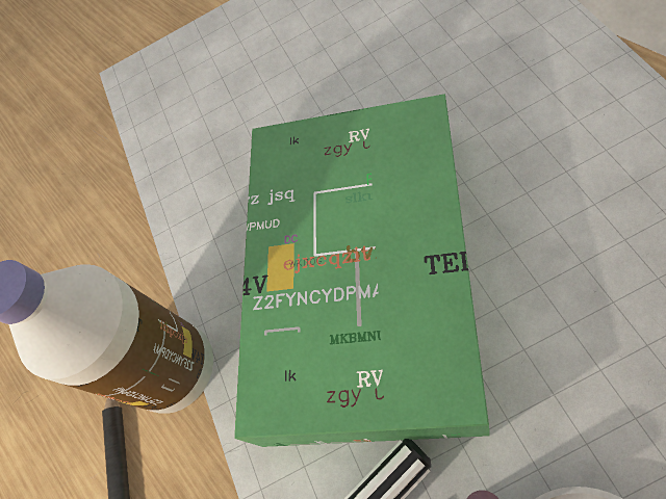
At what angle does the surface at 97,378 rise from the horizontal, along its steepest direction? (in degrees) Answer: 90
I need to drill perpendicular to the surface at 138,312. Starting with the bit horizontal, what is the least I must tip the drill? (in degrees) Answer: 0
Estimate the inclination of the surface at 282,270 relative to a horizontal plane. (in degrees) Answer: 0
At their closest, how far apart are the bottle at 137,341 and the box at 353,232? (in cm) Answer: 4.2
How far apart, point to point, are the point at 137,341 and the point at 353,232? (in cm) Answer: 15.3
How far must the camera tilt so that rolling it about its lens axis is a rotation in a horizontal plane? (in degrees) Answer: 29
